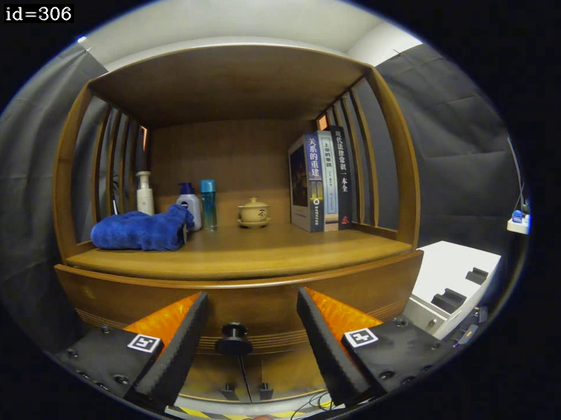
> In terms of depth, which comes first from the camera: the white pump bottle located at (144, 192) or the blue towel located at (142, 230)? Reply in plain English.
The blue towel is closest.
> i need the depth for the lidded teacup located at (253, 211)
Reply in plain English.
Its depth is about 46.5 centimeters.
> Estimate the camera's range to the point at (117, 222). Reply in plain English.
Around 23.3 centimeters.
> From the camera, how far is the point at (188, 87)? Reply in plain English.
That's 29.9 centimeters.
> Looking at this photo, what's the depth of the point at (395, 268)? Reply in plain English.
Somewhere near 22.0 centimeters.
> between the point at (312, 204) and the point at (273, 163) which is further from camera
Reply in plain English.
The point at (273, 163) is the more distant one.
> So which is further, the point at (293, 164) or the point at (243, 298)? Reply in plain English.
That would be the point at (293, 164).
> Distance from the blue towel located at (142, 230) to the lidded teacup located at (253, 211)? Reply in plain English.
roughly 27.4 centimeters
